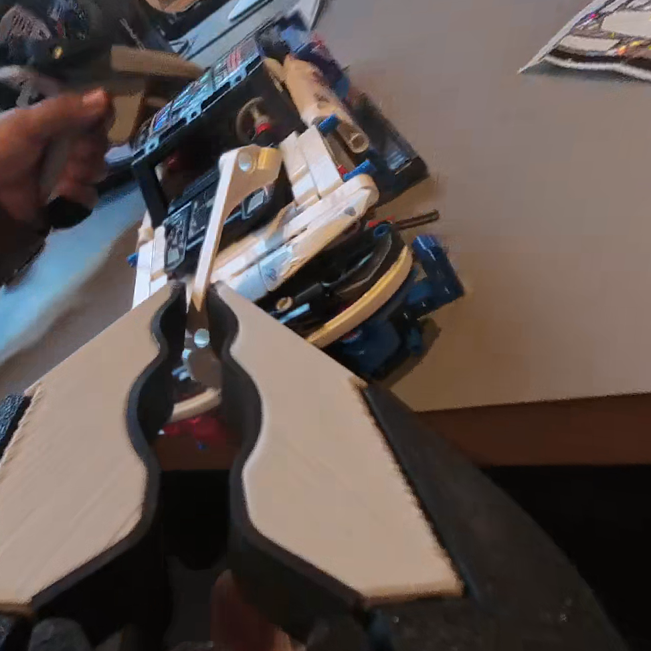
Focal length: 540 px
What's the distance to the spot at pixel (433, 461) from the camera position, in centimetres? The camera is separated from the spot at pixel (433, 461) by 8.8 cm.
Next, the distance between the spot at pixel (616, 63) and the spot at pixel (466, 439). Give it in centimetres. Measured point to point, the spot at pixel (616, 63) and the spot at pixel (466, 439) are 14.7 cm apart.
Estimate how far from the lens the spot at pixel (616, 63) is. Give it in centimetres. The spot at pixel (616, 63) appears at a camera distance of 22.0 cm.
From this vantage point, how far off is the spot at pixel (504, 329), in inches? The spot at pixel (504, 329) sits 6.7 in from the camera.
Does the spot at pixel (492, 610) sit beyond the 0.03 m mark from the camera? yes
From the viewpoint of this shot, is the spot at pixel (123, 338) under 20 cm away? yes
